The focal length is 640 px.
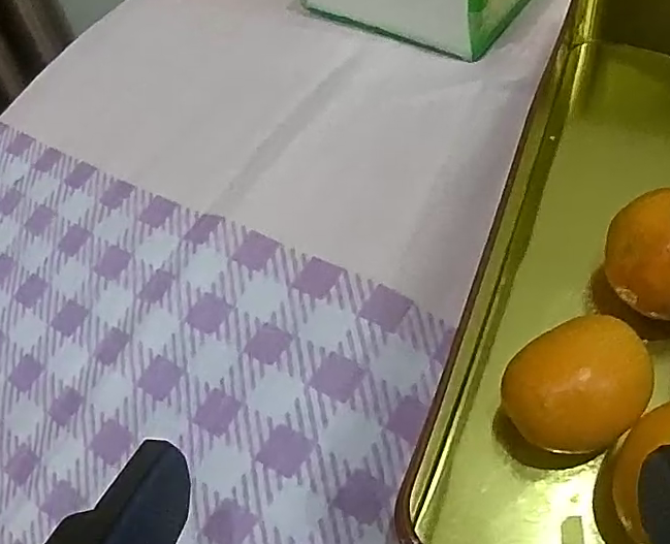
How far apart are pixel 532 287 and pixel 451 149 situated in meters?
0.07

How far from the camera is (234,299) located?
209 mm

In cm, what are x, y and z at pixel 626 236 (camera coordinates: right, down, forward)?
(8.4, -1.0, 17.1)

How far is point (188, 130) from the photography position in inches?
10.34

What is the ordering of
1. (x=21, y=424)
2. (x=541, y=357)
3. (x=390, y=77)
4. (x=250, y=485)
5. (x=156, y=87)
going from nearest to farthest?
(x=541, y=357), (x=250, y=485), (x=21, y=424), (x=390, y=77), (x=156, y=87)

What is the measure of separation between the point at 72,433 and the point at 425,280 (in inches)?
5.02

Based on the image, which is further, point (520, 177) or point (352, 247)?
point (352, 247)

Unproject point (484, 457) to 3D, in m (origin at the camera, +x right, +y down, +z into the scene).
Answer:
(0.041, 0.052, 0.167)

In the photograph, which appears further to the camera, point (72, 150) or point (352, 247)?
point (72, 150)

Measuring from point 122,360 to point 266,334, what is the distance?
0.171ft

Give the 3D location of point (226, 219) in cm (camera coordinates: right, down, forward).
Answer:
(-4.0, -1.9, 22.9)

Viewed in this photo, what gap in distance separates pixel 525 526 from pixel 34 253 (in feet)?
0.68

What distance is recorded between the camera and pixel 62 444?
0.19 m

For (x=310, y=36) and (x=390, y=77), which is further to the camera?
(x=310, y=36)

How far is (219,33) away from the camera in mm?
301

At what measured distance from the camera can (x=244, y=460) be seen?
17.7cm

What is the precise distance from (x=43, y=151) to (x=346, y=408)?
0.640 ft

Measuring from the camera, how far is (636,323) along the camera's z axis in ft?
0.59

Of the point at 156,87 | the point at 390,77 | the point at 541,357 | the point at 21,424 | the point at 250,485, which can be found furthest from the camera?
the point at 156,87

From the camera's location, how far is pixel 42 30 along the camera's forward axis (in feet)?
3.12

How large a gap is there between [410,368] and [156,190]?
12.7cm

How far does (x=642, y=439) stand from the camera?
0.457 feet

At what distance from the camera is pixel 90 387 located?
7.98 inches
